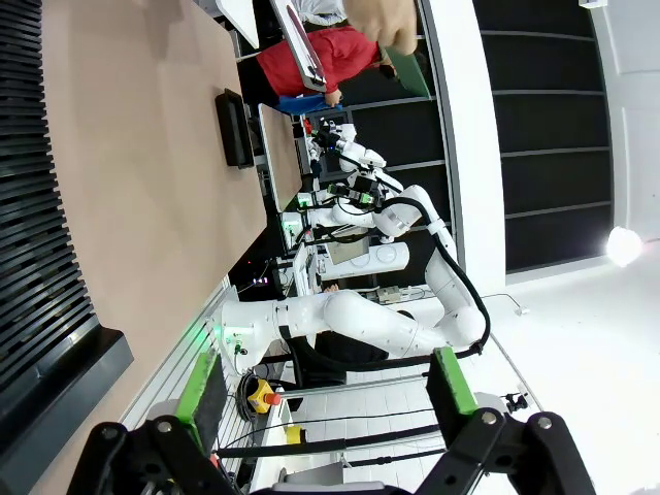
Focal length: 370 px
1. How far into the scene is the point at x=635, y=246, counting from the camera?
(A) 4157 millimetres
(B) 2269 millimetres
B
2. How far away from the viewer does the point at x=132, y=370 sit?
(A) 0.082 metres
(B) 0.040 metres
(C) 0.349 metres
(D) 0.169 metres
C
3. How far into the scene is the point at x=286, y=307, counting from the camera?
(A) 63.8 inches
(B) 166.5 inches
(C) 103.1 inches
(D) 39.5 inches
D
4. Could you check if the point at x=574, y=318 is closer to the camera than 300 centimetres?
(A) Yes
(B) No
B
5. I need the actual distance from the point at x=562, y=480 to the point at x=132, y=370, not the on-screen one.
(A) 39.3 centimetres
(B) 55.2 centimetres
A
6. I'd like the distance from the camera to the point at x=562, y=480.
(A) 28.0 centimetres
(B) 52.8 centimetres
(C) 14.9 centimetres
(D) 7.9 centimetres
D
